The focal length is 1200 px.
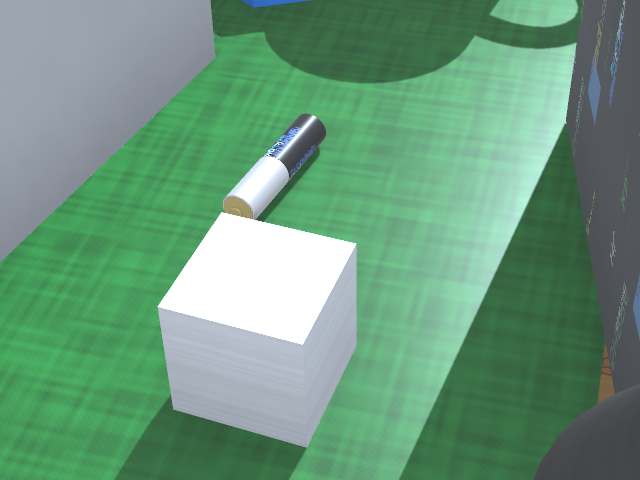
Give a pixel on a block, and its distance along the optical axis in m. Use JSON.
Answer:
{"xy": [260, 327], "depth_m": 0.260}

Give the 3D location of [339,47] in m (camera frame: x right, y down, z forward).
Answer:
(0.007, -0.065, 0.408)

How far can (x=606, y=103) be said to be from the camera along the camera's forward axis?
305 mm

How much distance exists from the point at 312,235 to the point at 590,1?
0.367ft

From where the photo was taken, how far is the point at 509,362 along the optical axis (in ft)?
0.975

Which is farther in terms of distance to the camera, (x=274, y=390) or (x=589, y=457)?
(x=274, y=390)

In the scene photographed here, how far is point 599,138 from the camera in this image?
1.030 feet

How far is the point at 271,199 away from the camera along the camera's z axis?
34.1cm

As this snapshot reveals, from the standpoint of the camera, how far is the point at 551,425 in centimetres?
28.2

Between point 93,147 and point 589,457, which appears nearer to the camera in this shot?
point 589,457

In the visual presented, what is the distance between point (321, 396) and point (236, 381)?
2.1cm

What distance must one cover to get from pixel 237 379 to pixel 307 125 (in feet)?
0.356

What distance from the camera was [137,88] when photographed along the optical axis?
36.6 centimetres

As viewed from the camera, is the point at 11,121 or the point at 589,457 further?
the point at 11,121

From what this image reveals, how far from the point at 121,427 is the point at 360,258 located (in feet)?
0.270

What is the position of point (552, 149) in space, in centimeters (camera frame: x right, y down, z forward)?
(7.0, -2.7, 36.2)

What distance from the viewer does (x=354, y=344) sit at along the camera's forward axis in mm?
300

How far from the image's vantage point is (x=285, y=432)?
278mm
